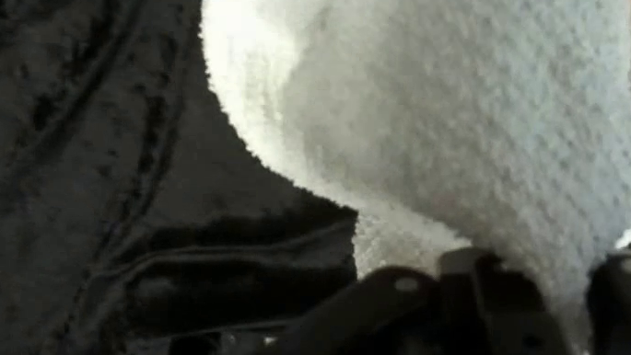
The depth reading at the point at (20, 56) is 14.8 inches.
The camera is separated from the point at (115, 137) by 15.6 inches.
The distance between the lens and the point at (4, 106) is 15.4 inches.
